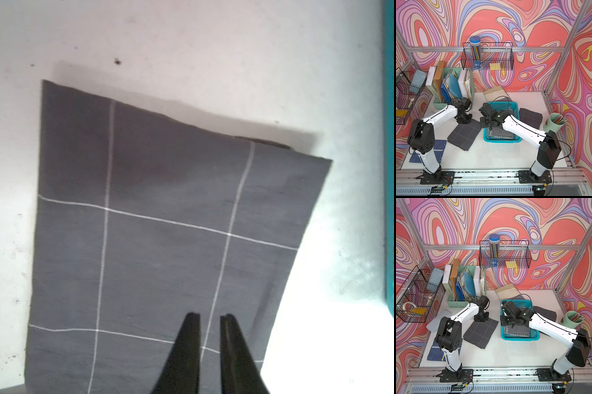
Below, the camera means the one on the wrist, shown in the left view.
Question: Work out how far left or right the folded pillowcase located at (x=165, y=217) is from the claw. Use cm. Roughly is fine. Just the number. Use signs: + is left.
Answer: 3

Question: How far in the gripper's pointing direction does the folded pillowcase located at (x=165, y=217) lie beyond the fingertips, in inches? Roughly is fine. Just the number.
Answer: 3

